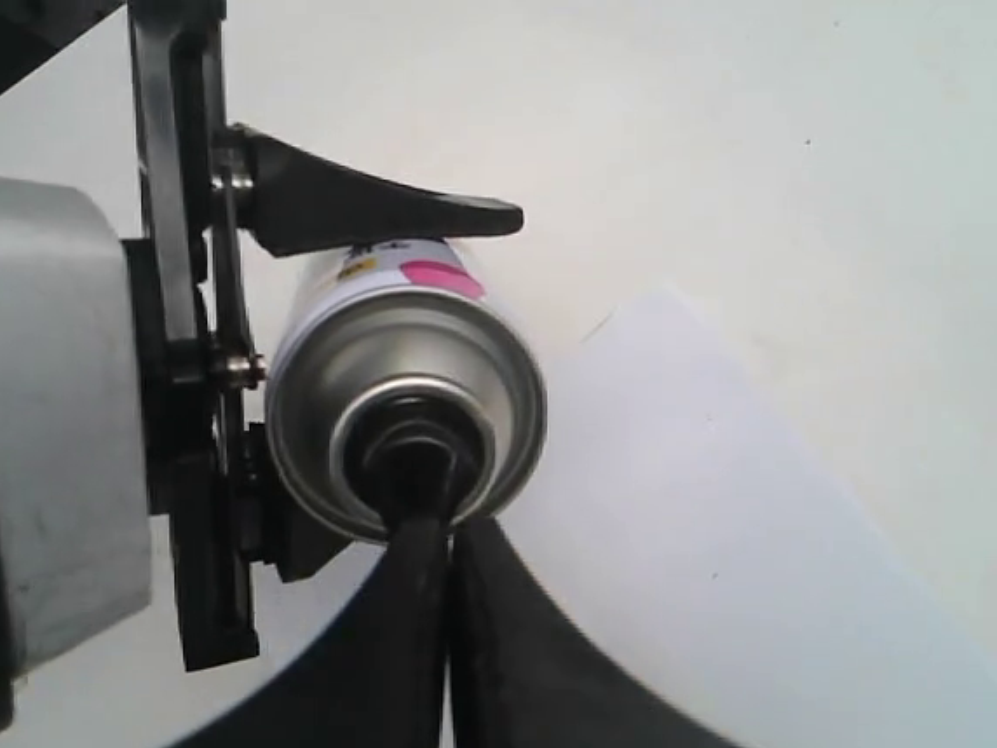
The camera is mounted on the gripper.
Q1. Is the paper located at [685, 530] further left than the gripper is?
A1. No

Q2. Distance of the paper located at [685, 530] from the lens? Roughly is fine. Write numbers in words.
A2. Thirty-one centimetres

